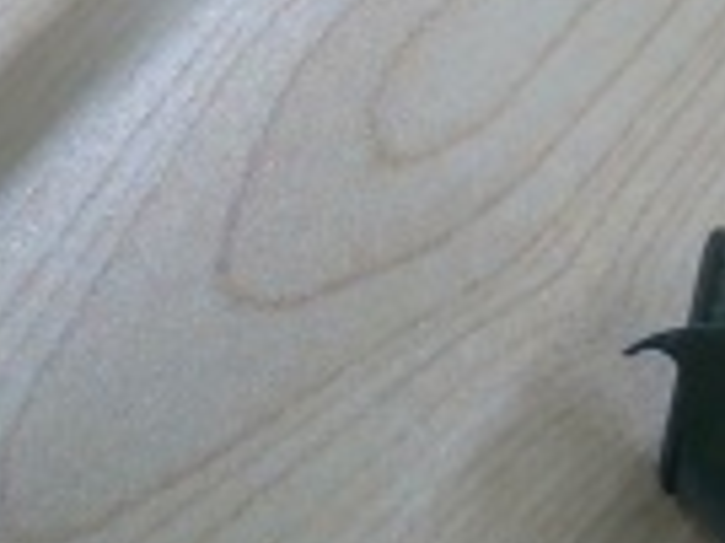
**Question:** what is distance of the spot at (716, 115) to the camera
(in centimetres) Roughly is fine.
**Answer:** 13 centimetres

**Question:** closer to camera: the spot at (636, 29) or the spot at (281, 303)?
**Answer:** The spot at (281, 303)

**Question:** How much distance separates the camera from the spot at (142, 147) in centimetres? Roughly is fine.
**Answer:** 11 centimetres

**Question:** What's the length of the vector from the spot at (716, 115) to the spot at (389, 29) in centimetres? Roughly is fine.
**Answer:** 3 centimetres

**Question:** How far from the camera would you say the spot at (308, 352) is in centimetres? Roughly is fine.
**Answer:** 11 centimetres

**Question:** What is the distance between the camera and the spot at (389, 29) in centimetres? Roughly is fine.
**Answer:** 13 centimetres

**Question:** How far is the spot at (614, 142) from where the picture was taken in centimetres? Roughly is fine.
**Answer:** 13 centimetres

